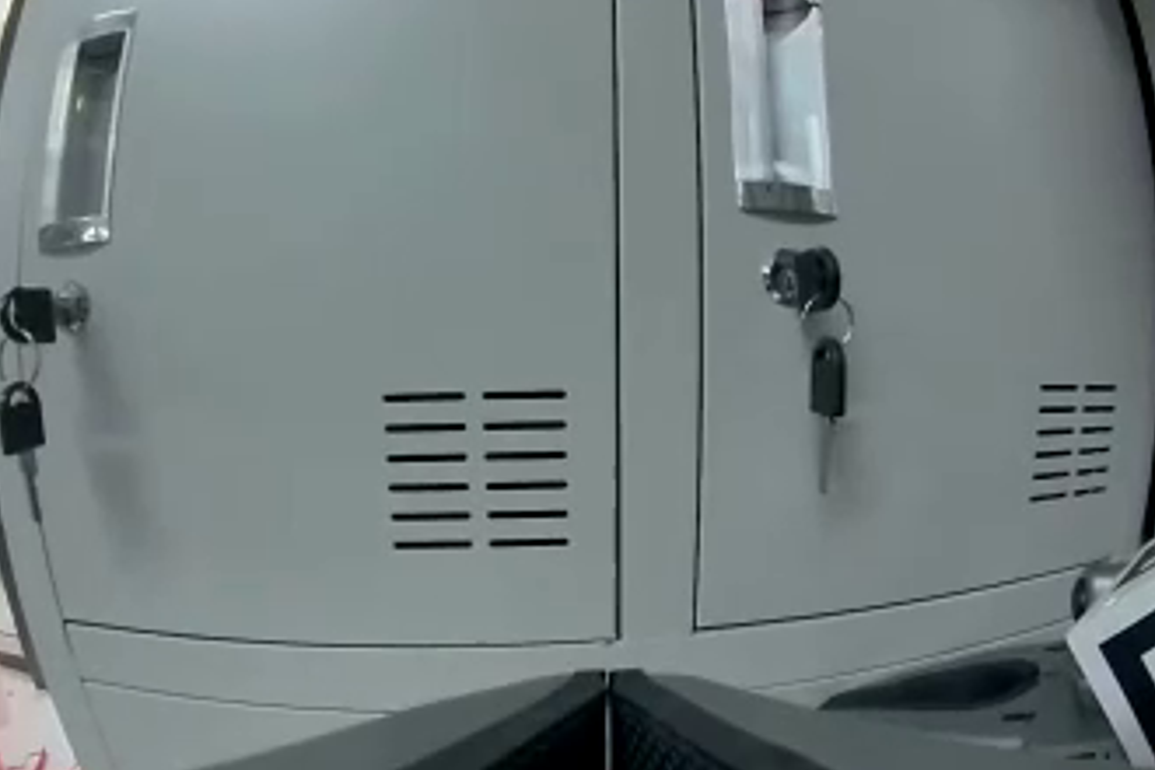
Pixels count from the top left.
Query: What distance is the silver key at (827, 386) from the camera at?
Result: ~0.165 m
